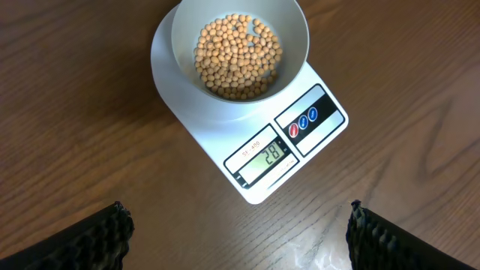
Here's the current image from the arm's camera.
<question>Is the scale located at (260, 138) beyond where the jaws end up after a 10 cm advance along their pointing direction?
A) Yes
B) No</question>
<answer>A</answer>
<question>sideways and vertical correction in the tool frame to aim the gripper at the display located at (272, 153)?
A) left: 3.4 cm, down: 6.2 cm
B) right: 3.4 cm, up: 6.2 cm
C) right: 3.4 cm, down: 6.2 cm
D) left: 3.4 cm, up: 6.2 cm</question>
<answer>C</answer>
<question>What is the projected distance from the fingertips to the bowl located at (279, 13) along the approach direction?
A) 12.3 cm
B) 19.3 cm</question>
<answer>B</answer>
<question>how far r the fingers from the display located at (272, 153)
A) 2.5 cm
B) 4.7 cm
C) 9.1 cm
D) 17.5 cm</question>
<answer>D</answer>
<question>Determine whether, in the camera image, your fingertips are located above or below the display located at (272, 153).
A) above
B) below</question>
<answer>B</answer>
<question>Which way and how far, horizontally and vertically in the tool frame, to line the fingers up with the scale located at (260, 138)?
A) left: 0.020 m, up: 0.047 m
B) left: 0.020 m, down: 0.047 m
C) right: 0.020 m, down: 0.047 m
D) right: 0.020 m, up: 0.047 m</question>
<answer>C</answer>
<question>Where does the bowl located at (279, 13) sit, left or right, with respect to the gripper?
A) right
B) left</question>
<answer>A</answer>
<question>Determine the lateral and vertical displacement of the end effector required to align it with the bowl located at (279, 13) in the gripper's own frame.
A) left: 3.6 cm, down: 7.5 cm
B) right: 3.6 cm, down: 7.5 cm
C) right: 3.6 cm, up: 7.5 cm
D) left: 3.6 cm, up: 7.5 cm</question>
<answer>C</answer>
